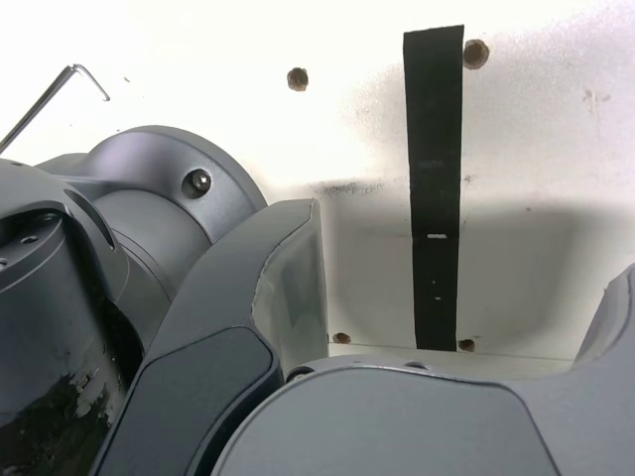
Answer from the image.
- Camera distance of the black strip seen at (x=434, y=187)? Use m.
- 0.159 metres
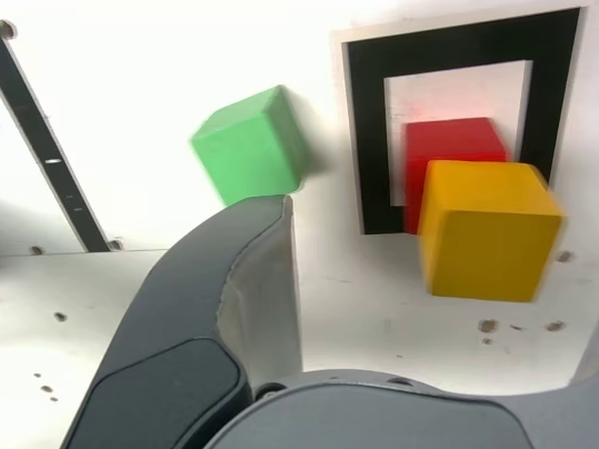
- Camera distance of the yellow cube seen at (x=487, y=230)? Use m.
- 0.154 metres
